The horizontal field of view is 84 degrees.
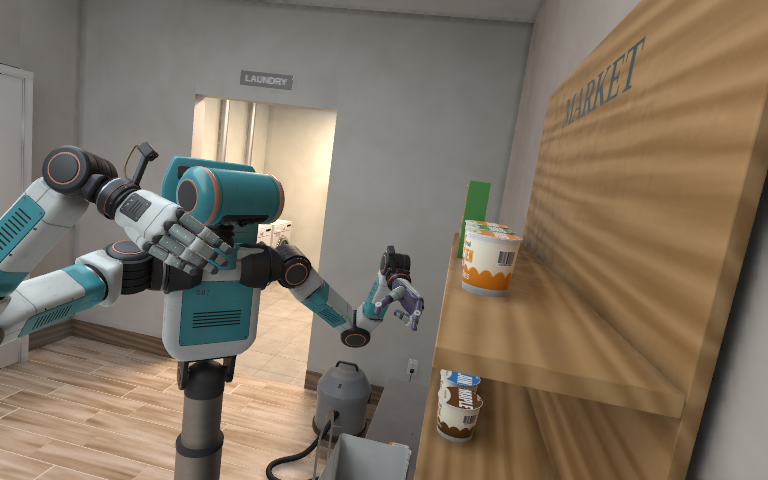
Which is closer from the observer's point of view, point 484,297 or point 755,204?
point 755,204

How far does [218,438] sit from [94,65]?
3.35 meters

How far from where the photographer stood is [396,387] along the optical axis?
1.70 meters

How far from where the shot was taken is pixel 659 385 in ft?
1.44

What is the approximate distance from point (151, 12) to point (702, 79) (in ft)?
12.18

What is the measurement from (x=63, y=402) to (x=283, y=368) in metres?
1.48

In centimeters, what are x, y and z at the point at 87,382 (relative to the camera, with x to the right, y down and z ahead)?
(-206.5, 99.2, 298.9)

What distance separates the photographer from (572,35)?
4.708ft

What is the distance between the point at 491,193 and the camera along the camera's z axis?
2898mm

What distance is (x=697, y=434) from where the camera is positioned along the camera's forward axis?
445 millimetres

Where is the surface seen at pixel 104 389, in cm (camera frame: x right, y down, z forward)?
(-191.1, 102.2, 293.4)

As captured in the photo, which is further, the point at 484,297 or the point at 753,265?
the point at 484,297

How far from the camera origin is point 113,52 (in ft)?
10.72

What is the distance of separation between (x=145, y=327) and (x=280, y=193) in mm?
3079

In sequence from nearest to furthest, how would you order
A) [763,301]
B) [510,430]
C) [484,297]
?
1. [763,301]
2. [484,297]
3. [510,430]

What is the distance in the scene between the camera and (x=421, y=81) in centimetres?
289.1

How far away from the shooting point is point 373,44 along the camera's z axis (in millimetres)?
2918

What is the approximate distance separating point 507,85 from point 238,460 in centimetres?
280.7

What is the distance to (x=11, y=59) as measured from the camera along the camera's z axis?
9.319ft

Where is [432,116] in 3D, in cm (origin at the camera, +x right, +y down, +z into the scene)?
(32.8, -83.6, 290.6)

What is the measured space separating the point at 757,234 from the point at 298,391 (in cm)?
323.7

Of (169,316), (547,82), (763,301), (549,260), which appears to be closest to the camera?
(763,301)
